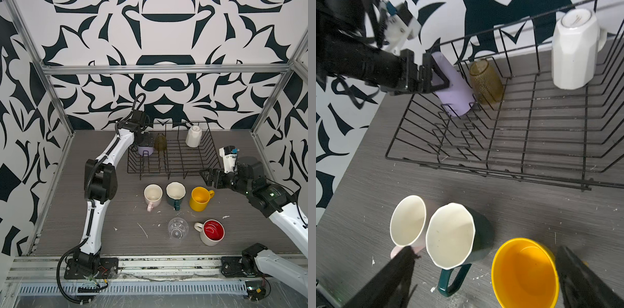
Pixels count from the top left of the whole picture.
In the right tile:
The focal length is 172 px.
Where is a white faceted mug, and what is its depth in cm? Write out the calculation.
Pixel: (574, 51)
Edge pixels: (552, 48), (600, 50)
Span in the image = sqrt((600 - 552)**2 + (50 - 48)**2) = 48 px
Physical span ~ 8.4 cm
Depth = focal length * physical span / span in the image = 172 * 8.4 / 48 = 30.1 cm
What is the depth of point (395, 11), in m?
0.31
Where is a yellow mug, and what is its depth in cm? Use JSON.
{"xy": [525, 272], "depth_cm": 28.6}
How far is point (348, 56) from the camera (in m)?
0.27
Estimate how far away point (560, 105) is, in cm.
39.0
